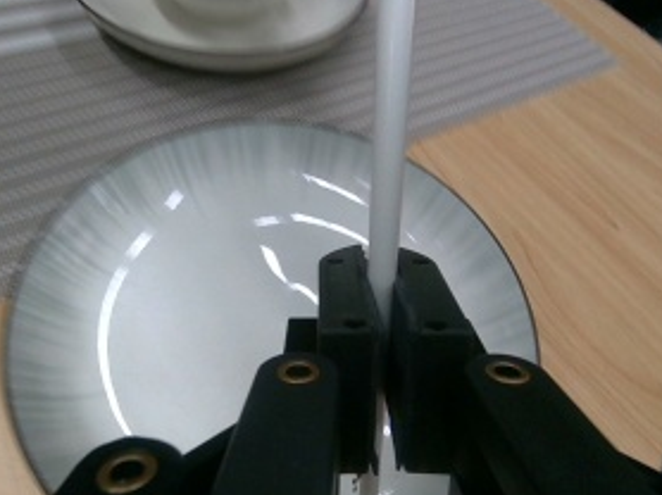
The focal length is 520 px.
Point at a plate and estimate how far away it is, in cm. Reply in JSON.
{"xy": [313, 13], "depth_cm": 32.4}
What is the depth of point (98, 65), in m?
0.286
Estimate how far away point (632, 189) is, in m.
0.298
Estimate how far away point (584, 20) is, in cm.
39.8
